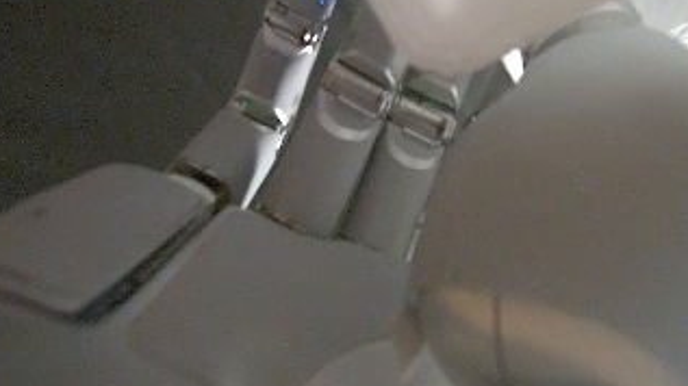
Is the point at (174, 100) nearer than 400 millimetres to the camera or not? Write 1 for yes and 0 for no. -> 0
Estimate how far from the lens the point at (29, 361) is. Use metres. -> 0.056 metres
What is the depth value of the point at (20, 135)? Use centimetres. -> 64.7 centimetres
